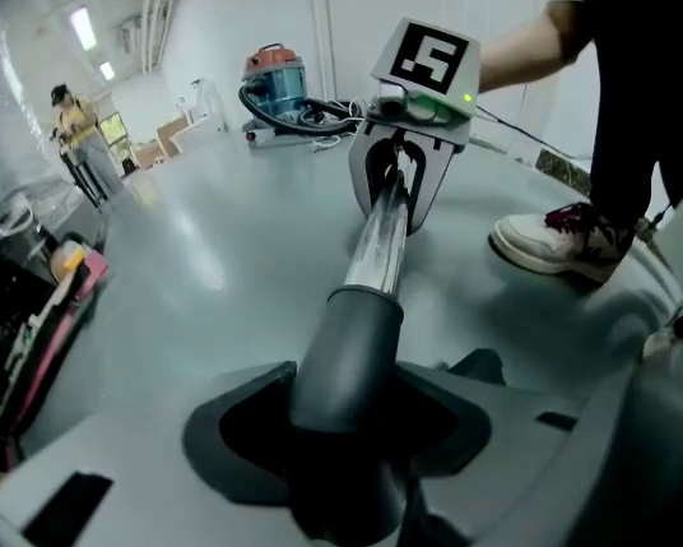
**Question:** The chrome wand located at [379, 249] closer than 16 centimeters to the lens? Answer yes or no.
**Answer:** yes

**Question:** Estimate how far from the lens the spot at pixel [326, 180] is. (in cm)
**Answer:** The camera is 42.8 centimeters from the spot at pixel [326, 180].

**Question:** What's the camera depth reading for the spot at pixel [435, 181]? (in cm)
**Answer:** Approximately 15.9 centimeters.

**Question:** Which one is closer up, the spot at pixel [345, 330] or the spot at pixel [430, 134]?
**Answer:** The spot at pixel [345, 330] is closer.

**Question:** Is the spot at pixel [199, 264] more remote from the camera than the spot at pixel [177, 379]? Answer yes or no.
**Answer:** yes

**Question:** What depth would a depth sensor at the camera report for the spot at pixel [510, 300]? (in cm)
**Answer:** Approximately 20.3 centimeters.

